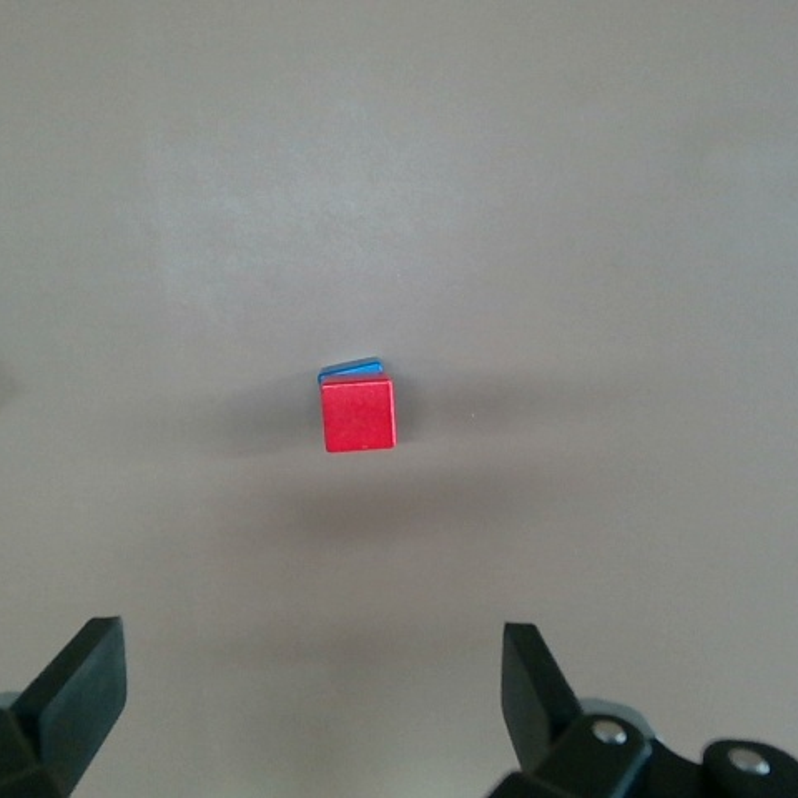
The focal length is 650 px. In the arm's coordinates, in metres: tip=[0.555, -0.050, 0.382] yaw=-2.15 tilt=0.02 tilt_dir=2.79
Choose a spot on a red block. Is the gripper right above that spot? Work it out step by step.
Red block: pixel (354, 403)
Going straight down, the gripper lands at: (340, 431)
Offset right in the image ≈ 0.011 m
Offset up in the image ≈ 0.020 m
Image right, in the arm's axes = (cos(yaw), sin(yaw)) = (cos(-2.15), sin(-2.15)) = (-0.547, -0.837)
Image up, in the arm's axes = (-sin(yaw), cos(yaw)) = (0.837, -0.547)
Move = offset right × image right + offset up × image up = 0.011 × (-0.547, -0.837) + 0.020 × (0.837, -0.547) = (0.011, -0.020) m
New position = tip + move = (0.555, -0.050) + (0.011, -0.020) = (0.566, -0.070) m
Length of the move = √(0.011² + (-0.020)²) = 0.023 m
Lined up (within 0.02 m)? 0.023 ≥ 0.02, so no
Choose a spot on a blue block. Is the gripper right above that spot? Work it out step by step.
Blue block: pixel (369, 364)
Going straight down, the gripper lands at: (340, 431)
Offset right in the image ≈ 0.023 m
Offset up in the image ≈ 0.042 m
Image right, in the arm's axes = (cos(yaw), sin(yaw)) = (cos(-2.15), sin(-2.15)) = (-0.547, -0.837)
Image up, in the arm's axes = (-sin(yaw), cos(yaw)) = (0.837, -0.547)
Move = offset right × image right + offset up × image up = 0.023 × (-0.547, -0.837) + 0.042 × (0.837, -0.547) = (0.023, -0.042) m
New position = tip + move = (0.555, -0.050) + (0.023, -0.042) = (0.578, -0.092) m
Length of the move = √(0.023² + (-0.042)²) = 0.048 m
Lined up (within 0.02 m)? 0.048 ≥ 0.02, so no
